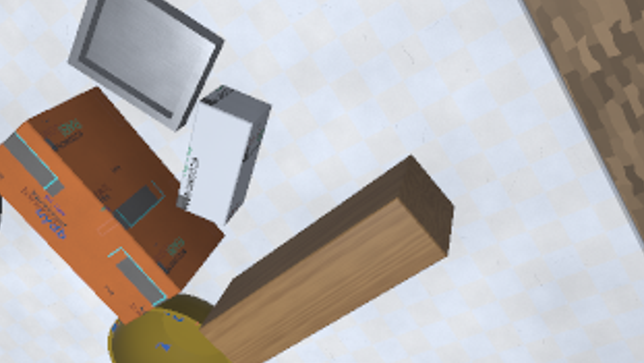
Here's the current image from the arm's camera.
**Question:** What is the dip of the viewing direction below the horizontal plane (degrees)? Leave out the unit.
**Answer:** 60

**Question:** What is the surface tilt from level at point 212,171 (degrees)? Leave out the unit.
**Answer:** 0

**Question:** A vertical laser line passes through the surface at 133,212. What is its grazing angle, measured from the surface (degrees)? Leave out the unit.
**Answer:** 0

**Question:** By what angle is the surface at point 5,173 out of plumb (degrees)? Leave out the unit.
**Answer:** 90

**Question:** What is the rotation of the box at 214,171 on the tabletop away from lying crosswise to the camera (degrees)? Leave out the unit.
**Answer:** 72

